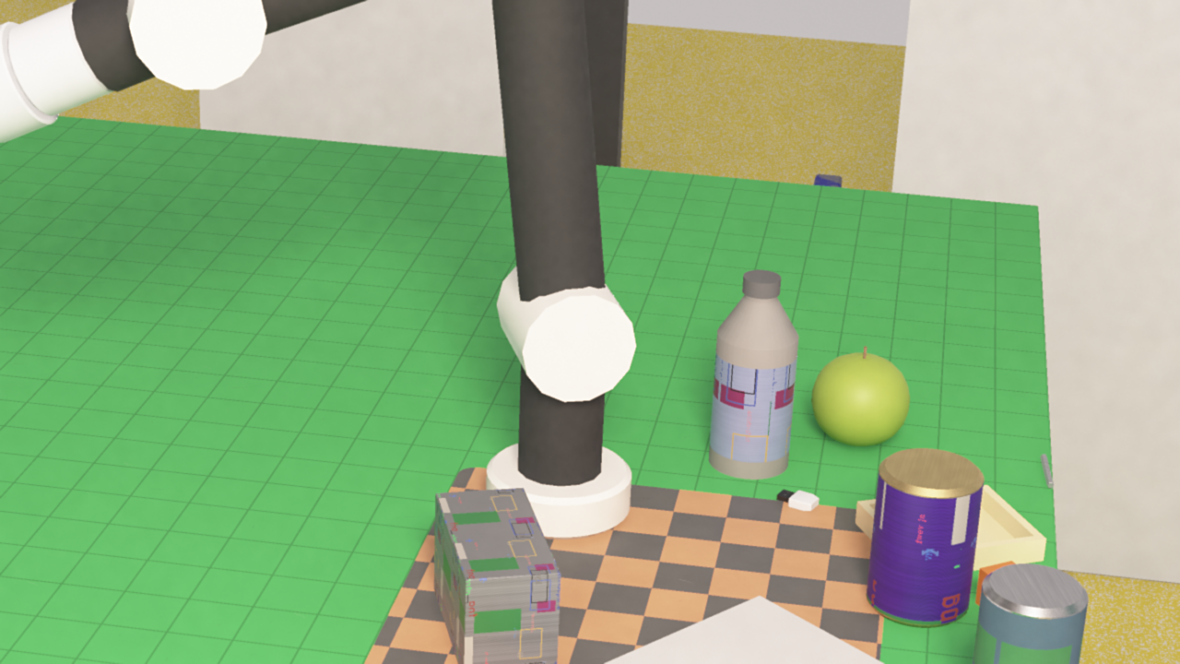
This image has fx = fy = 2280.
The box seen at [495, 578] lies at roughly 1.50 m from the camera.
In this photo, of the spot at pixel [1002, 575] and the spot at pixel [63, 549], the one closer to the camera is the spot at pixel [1002, 575].
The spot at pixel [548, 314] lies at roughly 1.65 m from the camera.
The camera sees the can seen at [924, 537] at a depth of 1.59 m.
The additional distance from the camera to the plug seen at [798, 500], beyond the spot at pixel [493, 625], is 0.27 m.
